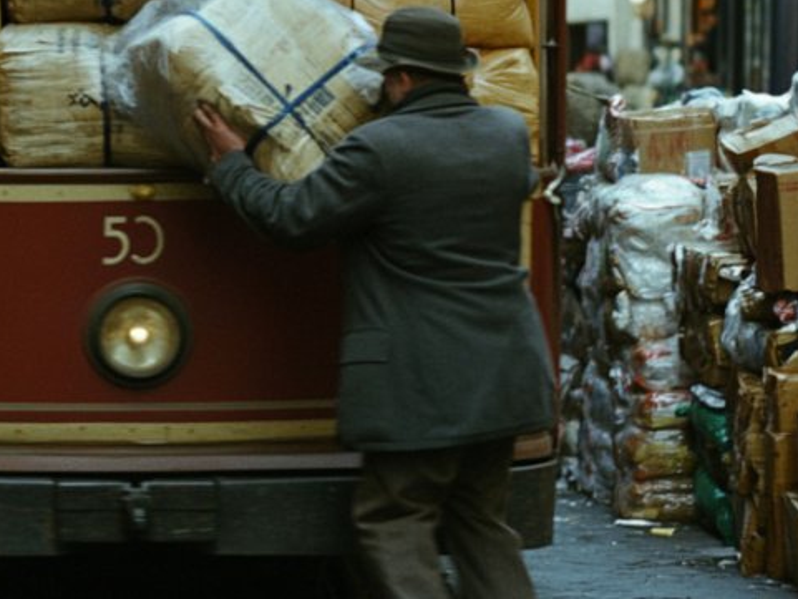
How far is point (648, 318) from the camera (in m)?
9.453
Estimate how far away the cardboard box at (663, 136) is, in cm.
989.1
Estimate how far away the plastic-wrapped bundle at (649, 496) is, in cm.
939.8
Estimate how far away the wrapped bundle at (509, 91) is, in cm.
683.6
